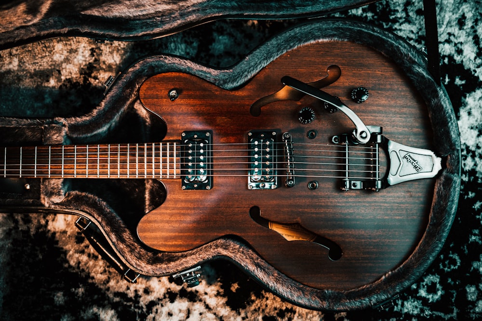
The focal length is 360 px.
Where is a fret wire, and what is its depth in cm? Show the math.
Position in the image: (98, 160)
Opposite edges: (98, 144), (98, 177)
Size in the image = 177 - 144 = 33 px
Physical size ≈ 5.3 cm
Depth = focal length * physical size / size in the image = 360 * 5.3 / 33 = 57.8 cm
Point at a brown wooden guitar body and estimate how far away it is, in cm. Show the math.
Position in the image: (318, 208)
Opposite edges: (164, 138), (431, 184)
Size in the image = sqrt((431 - 164)^2 + (184 - 138)^2) = 271 px
Physical size ≈ 42.6 cm
Depth = focal length * physical size / size in the image = 360 * 42.6 / 271 = 56.6 cm
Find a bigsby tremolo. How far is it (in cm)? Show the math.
Position in the image: (372, 136)
Opposite edges: (281, 80), (432, 177)
Size in the image = sqrt((432 - 281)^2 + (177 - 80)^2) = 179 px
Physical size ≈ 27.2 cm
Depth = focal length * physical size / size in the image = 360 * 27.2 / 179 = 54.7 cm
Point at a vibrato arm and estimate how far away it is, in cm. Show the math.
Position in the image: (331, 100)
Opposite edges: (285, 76), (369, 134)
Size in the image = sqrt((369 - 285)^2 + (134 - 76)^2) = 102 px
Physical size ≈ 15.1 cm
Depth = focal length * physical size / size in the image = 360 * 15.1 / 102 = 53.3 cm
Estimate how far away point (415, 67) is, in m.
0.56
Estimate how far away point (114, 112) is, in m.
0.60
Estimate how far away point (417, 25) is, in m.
0.66
